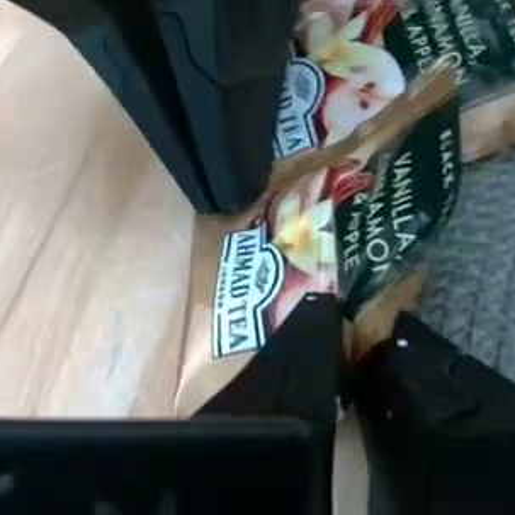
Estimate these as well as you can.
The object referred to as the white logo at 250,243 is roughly 0.029 meters long.
